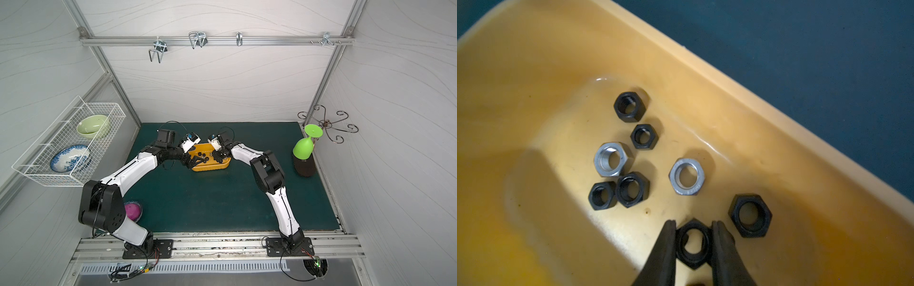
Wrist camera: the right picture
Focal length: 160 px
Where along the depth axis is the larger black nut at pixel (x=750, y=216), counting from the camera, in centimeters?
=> It's roughly 11.2 centimeters from the lens.
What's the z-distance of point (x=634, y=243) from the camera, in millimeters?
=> Maybe 116 millimeters.
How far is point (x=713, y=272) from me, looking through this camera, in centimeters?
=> Roughly 8.5 centimeters.
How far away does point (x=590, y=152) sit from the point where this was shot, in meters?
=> It's about 0.134 meters away.
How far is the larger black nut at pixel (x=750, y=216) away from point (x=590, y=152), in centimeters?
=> That's roughly 13.4 centimeters.
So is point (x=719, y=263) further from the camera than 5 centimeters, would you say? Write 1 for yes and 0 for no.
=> 1
